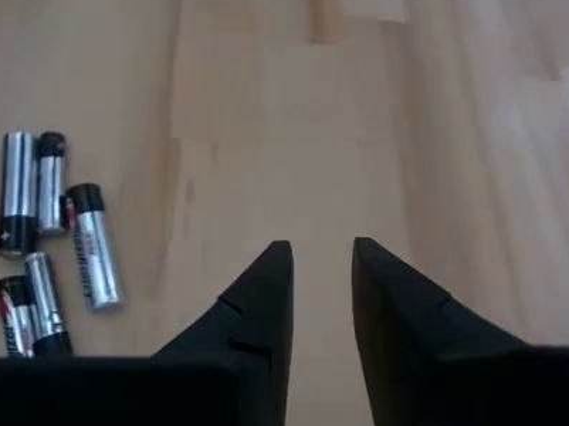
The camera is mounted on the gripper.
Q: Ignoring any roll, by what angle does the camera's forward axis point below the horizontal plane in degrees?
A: about 65°
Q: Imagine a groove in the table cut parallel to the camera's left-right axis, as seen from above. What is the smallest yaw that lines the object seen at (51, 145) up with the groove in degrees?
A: about 79°
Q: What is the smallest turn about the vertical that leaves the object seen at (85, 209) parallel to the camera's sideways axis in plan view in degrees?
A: about 69°
